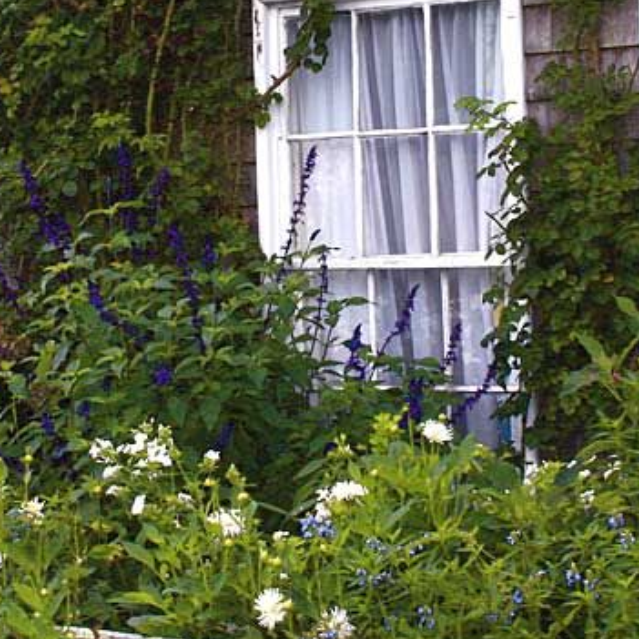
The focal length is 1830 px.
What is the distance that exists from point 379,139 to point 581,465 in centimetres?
275

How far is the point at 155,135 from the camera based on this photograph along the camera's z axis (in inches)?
283

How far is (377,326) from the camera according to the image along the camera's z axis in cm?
692

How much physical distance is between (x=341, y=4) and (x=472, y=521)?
3.29 m

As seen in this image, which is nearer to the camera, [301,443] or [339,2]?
[301,443]

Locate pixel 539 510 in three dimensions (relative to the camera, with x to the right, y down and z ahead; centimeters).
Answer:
(48, 42, 402)

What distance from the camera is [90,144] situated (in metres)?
7.31

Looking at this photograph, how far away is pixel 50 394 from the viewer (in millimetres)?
6265

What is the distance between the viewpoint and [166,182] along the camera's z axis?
702 centimetres

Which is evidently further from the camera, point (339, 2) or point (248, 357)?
point (339, 2)

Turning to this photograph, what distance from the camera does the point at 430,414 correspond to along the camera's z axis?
600 cm

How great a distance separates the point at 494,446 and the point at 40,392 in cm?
169

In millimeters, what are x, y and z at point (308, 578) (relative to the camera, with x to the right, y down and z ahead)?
(-24, 564, 4020)

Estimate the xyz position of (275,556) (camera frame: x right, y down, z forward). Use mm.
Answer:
(-95, 513, 3990)

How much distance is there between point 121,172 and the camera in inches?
285

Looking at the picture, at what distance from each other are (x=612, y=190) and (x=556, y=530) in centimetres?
236

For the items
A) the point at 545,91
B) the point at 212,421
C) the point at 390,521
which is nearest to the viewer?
the point at 390,521

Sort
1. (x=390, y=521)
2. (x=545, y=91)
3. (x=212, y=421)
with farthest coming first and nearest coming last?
(x=545, y=91) > (x=212, y=421) > (x=390, y=521)

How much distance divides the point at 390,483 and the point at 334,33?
3256 mm

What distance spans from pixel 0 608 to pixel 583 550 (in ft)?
4.32

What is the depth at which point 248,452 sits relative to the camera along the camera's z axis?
564 centimetres

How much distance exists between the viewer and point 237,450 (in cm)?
562
